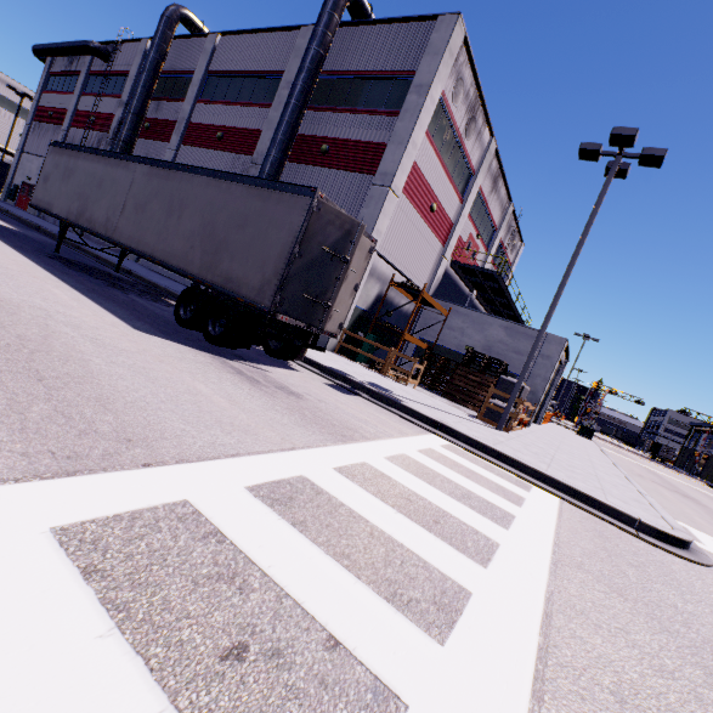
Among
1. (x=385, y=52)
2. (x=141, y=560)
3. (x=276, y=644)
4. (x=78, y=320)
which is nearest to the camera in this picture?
(x=276, y=644)

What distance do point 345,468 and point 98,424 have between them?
2593 mm

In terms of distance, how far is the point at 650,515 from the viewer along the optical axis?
848 centimetres

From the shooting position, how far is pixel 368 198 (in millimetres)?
16892

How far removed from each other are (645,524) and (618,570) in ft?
10.6

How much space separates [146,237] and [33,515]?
10970 mm

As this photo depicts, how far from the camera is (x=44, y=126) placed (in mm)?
35072

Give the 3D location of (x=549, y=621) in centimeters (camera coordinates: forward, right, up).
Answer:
(314, 157, -215)

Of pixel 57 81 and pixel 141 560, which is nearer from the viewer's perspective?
pixel 141 560

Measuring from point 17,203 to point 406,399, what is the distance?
143ft

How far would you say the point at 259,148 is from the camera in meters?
20.7

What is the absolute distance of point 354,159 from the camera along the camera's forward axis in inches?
702

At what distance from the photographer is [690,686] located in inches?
119

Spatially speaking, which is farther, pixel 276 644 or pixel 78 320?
pixel 78 320

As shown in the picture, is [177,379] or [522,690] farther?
[177,379]

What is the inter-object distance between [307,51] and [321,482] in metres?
20.3

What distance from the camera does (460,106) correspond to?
1910 cm

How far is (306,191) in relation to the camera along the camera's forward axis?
8250 mm

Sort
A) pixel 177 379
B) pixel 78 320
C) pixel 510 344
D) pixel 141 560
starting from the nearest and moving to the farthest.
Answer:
pixel 141 560 → pixel 177 379 → pixel 78 320 → pixel 510 344

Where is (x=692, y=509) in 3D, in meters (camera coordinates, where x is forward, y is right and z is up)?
(15.85, 13.83, -6.29)

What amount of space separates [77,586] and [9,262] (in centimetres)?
1031

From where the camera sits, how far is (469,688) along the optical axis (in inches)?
84.2

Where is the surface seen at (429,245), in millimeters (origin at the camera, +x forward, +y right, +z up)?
(21822, 4108, 6194)
